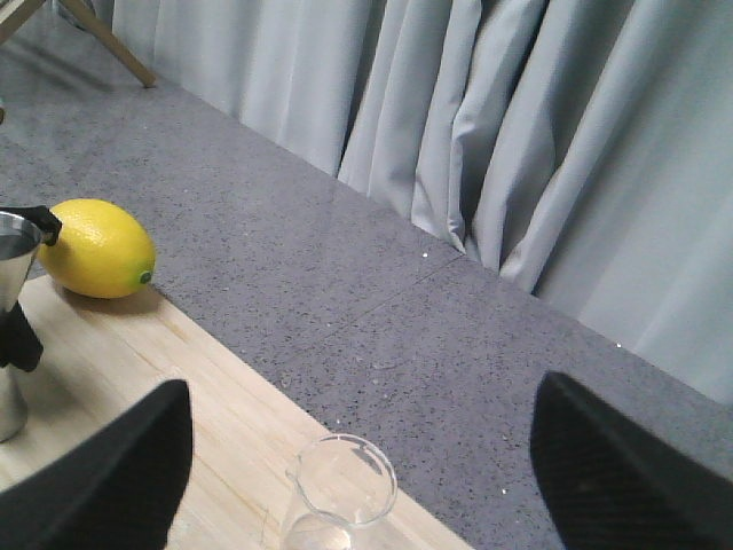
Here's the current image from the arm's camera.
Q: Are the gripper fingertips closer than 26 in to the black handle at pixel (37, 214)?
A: Yep
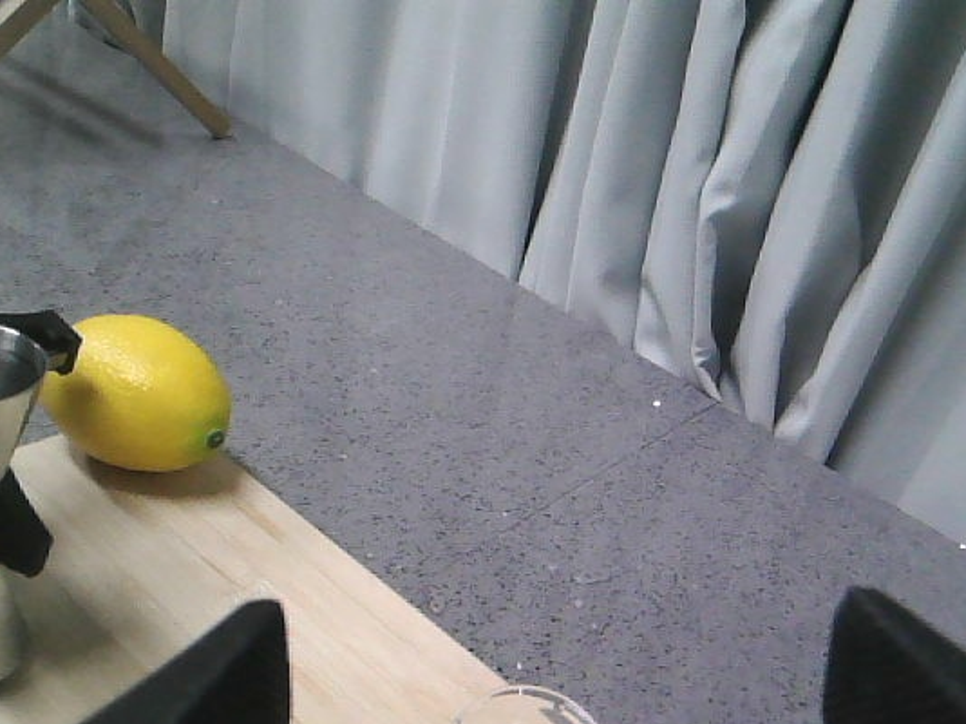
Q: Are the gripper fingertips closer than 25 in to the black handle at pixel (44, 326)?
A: Yep
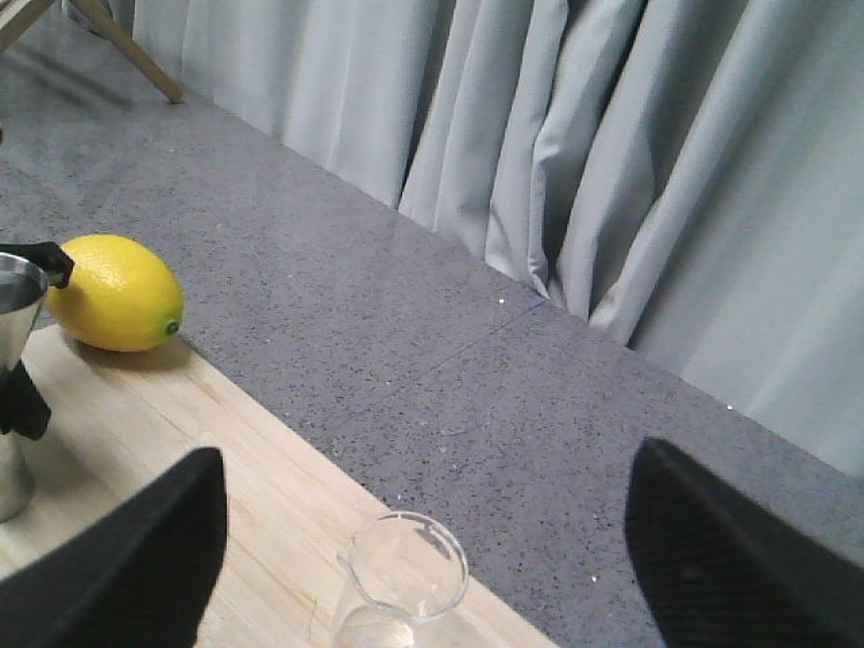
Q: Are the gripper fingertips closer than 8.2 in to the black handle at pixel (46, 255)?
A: Nope
